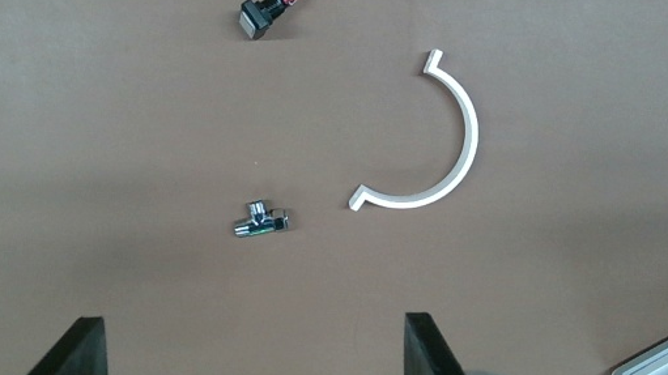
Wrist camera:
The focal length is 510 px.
1. State whether the white curved strip located at x=365, y=194 appears left or right of the gripper.
right
2. How much reach is still needed along the approach axis to get level with the white curved strip located at x=365, y=194?
386 millimeters
